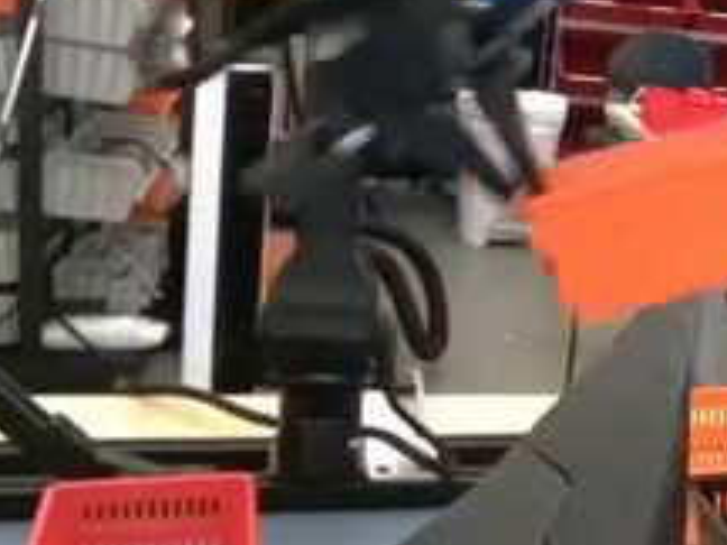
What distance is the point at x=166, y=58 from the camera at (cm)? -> Close to 264.9 centimetres.
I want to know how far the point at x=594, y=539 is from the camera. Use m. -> The depth is 0.061 metres.
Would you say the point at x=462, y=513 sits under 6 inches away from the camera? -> Yep
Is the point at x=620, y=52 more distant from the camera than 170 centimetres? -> Yep
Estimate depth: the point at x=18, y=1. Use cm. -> It's roughly 237.5 centimetres from the lens.
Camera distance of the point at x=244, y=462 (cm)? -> It's roughly 78.5 centimetres from the lens.
